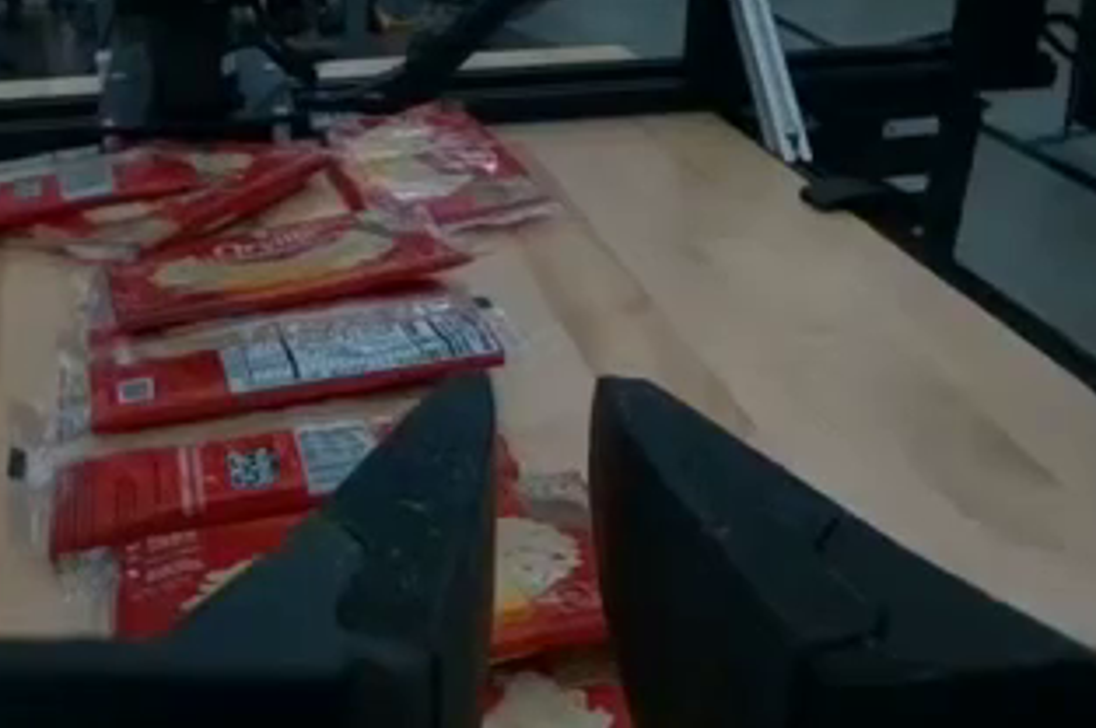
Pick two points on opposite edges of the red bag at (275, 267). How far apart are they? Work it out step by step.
Real size: about 16.3 cm
Endpoints: (101, 298), (439, 238)
Size in the image = sqrt((439 - 101)^2 + (298 - 238)^2) = 343 px
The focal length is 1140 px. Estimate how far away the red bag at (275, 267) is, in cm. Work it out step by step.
Distance = focal length * real size / size in the image = 1140 * 16.3 / 343 = 54.2 cm
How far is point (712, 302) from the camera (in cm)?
53.1
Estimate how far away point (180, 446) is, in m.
0.403
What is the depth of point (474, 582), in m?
0.076
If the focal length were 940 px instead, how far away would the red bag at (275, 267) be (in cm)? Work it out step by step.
Distance = focal length * real size / size in the image = 940 * 16.3 / 343 = 44.7 cm
